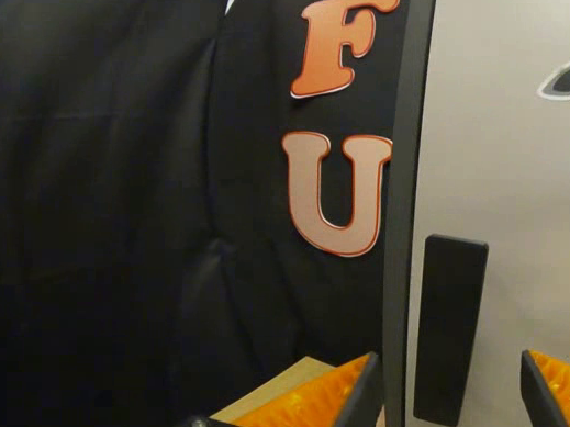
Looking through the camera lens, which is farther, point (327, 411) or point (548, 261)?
point (548, 261)

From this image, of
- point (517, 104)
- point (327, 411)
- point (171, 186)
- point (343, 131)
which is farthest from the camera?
point (171, 186)

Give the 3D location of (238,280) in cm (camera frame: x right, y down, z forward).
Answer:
(-12.4, 18.2, 86.6)

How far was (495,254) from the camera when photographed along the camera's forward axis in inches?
6.70

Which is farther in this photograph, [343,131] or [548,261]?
[343,131]

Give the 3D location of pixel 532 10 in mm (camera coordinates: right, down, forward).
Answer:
(123, -135, 130)

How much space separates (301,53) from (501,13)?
0.55m

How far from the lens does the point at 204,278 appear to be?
91.3cm

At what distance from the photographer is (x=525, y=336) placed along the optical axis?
16.6cm

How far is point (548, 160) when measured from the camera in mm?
142

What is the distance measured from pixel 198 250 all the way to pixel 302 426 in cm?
83.6

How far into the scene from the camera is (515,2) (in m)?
0.14

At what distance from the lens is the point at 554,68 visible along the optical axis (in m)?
0.13

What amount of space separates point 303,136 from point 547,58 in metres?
0.54

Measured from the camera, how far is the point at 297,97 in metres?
0.65

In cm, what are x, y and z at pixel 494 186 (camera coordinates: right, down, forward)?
(11.2, -1.7, 16.4)

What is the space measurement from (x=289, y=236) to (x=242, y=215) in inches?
4.87

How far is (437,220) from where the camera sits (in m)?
0.19

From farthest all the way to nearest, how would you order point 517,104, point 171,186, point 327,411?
point 171,186 > point 517,104 > point 327,411

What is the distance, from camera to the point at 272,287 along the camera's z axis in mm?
826

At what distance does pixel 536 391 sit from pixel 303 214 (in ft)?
2.03

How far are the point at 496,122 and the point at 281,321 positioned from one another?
0.80 meters

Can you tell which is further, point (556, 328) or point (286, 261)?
point (286, 261)
